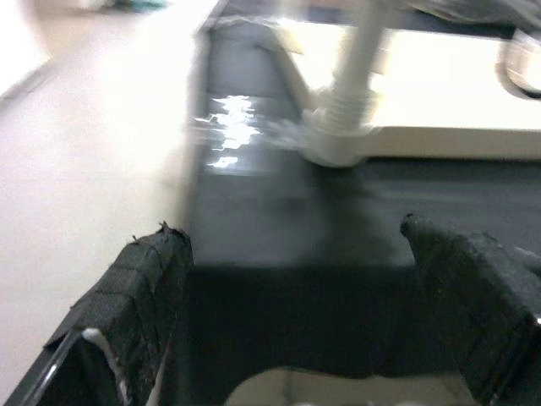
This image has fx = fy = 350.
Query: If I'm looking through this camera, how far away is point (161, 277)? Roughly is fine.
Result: about 8 centimeters
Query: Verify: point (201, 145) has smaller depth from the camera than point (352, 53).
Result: no
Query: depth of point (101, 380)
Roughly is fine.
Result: about 6 centimeters
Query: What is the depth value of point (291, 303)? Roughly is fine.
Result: about 22 centimeters
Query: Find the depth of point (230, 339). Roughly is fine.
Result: about 22 centimeters
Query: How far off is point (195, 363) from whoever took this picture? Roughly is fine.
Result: about 22 centimeters
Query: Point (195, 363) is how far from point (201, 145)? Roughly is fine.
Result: about 18 centimeters
